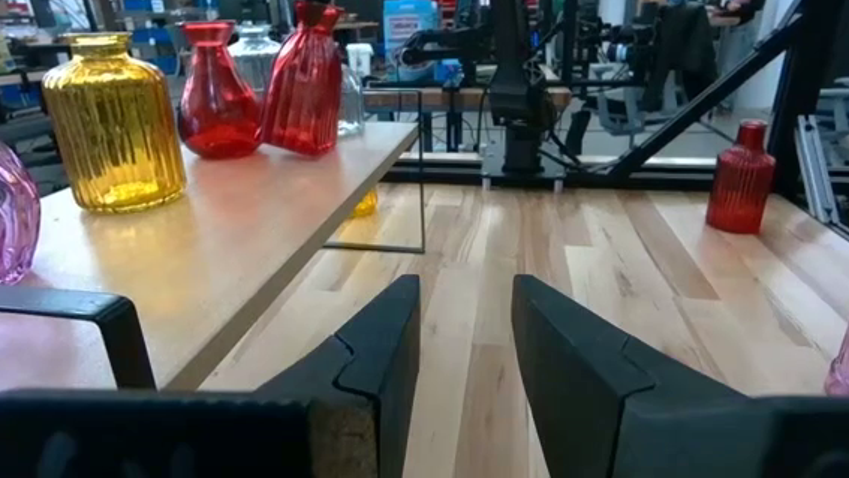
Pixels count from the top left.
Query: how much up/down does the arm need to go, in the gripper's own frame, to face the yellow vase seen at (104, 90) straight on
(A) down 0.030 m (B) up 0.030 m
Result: B
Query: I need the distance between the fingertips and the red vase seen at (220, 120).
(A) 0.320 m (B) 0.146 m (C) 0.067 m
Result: A
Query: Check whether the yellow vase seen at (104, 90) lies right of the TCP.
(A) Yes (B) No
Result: B
